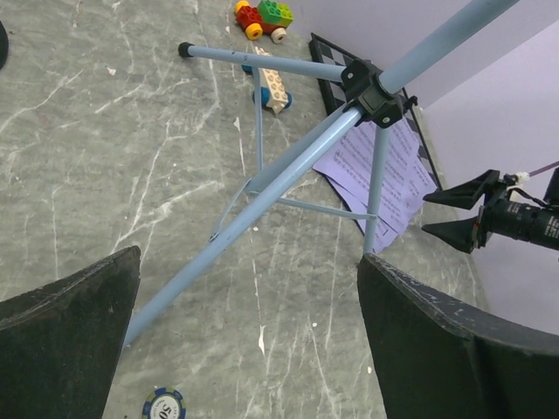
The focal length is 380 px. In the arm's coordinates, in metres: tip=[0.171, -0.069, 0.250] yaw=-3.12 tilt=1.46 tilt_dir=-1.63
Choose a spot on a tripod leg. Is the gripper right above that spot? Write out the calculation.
Tripod leg: at (186, 277)
Spot straight below the gripper: (85, 351)
Error right in the picture: about 0.042 m
Error up in the picture: about 0.049 m
Picture right, in the arm's axes = (cos(yaw), sin(yaw)) = (cos(-3.12), sin(-3.12)) = (-1.000, -0.022)
Picture up, in the arm's axes = (-sin(yaw), cos(yaw)) = (0.022, -1.000)
Move = error right * picture right + error up * picture up = 0.042 * (-1.000, -0.022) + 0.049 * (0.022, -1.000) = (-0.041, -0.050) m
New position = tip + move = (0.171, -0.069) + (-0.041, -0.050) = (0.130, -0.119) m
Length of the move = sqrt((-0.041)^2 + (-0.050)^2) = 0.065 m
Lined up (within 0.02 m)? 0.065 >= 0.02, so no
